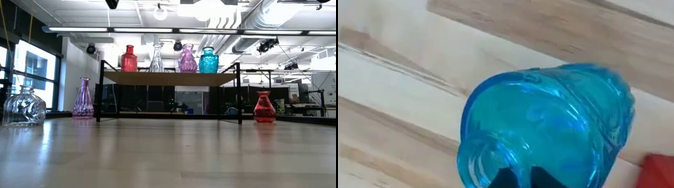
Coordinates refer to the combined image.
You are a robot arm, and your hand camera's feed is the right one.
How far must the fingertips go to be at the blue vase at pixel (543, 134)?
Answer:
Approx. 1.9 centimetres
